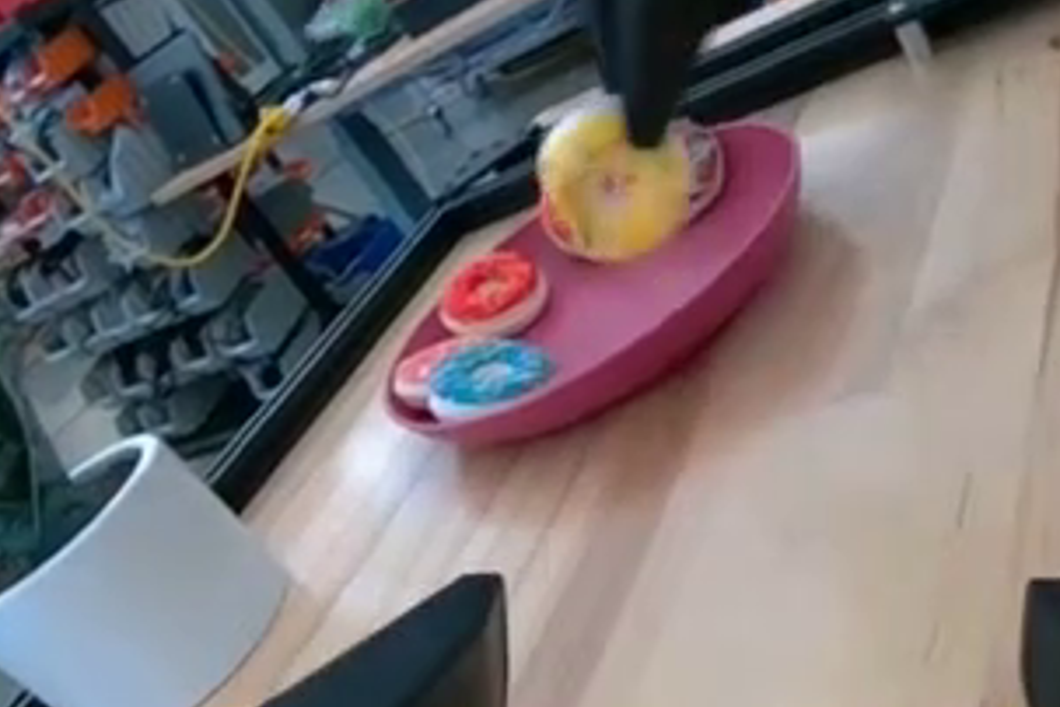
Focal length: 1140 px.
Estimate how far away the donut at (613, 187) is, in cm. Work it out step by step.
Actual span ≈ 6.7 cm
Edge pixels: (540, 183), (690, 183)
Apparent span = 690 - 540 = 150 px
Distance = focal length * actual span / apparent span = 1140 * 6.7 / 150 = 50.9 cm
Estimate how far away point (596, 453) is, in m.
0.393
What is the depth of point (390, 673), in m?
0.084
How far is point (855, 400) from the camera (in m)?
0.333
